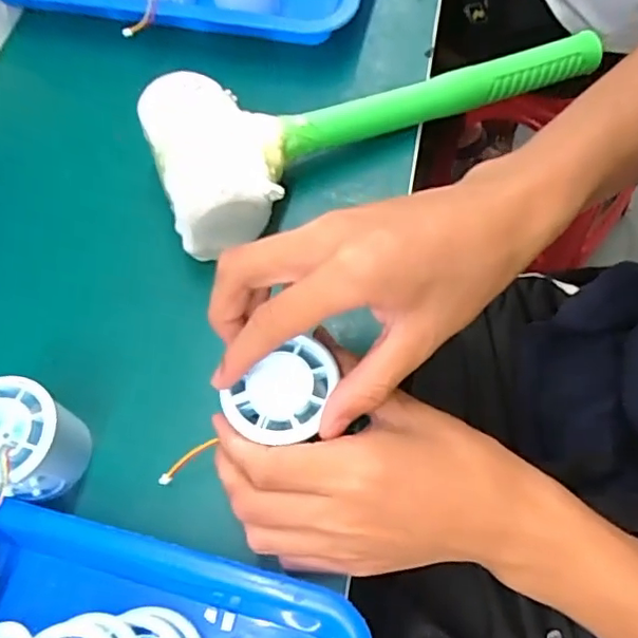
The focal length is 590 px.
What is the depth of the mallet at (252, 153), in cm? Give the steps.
Endpoints: (180, 244), (597, 34)
Physical size ≈ 31.8 cm
Size in the image = sqrt((597 - 180)^2 + (244 - 34)^2) = 467 px
Depth = focal length * physical size / size in the image = 590 * 31.8 / 467 = 40.2 cm
